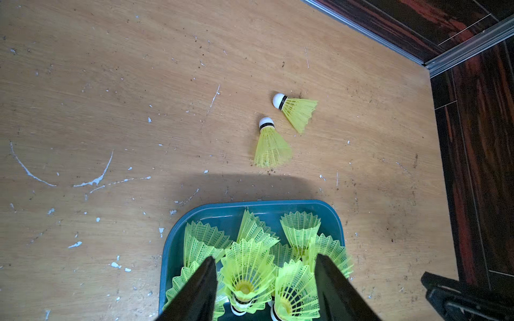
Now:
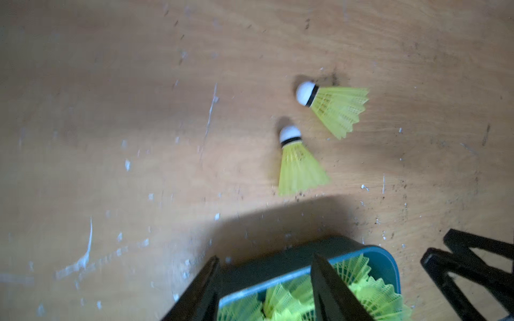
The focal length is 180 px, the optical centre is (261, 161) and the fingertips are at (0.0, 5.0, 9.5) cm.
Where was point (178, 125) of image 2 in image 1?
[189, 103]
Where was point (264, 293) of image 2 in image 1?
[239, 225]
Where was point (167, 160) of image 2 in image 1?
[177, 123]
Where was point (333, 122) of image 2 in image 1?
[296, 118]
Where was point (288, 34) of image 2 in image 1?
[270, 67]
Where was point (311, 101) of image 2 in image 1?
[282, 105]
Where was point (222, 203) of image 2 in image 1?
[211, 162]
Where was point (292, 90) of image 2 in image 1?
[270, 99]
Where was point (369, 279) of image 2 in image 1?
[320, 236]
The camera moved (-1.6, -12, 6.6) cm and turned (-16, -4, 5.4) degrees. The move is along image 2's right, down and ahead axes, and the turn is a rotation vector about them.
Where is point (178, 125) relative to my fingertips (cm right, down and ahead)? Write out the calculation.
Match in image 1: (189, 103)
Lens distortion: small
Corrected for the turn = (189, 103) rotated by (16, 4, -5.4) degrees = (186, 51)
Disparity in y = 51 − 125 = -74 px
Pixels from centre = 51 − 161 = -110 px
Depth = (focal length × move down − pixels from centre × move ahead) / disparity = (180 × (-12) − (-110) × 6.6) / (-74) = (-2160 − (-726)) / (-74) = -1434 / (-74) = 19.4 cm
Right of the camera ≈ -8.9 cm
Down from the camera ≈ -3.6 cm
Offset = (right, down, depth) − fingertips = (-8.9, -3.6, 19.4) − (0.0, 5.0, 9.5) = (-8.9, -8.6, 9.9) cm
Would the fingertips close on that exact spot? no
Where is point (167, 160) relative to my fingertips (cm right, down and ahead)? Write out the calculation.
Match in image 1: (177, 123)
Lens distortion: small
Corrected for the turn = (177, 123) rotated by (16, 4, -5.4) degrees = (179, 76)
Disparity in y = 76 − 160 = -84 px
Pixels from centre = 76 − 161 = -85 px
Depth = (focal length × move down − pixels from centre × move ahead) / disparity = (180 × (-12) − (-85) × 6.6) / (-84) = (-2160 − (-561)) / (-84) = -1599 / (-84) = 19.0 cm
Right of the camera = (x − centre x) × depth / focal length = (167 − 261) × 19.0 / 180 = -9.9 cm
Down from the camera = (y − centre y) × depth / focal length = (160 − 161) × 19.0 / 180 = -0.1 cm
Offset = (right, down, depth) − fingertips = (-9.9, -0.1, 19.0) − (0.0, 5.0, 9.5) = (-9.9, -5.1, 9.5) cm
Would the fingertips close on that exact spot? no
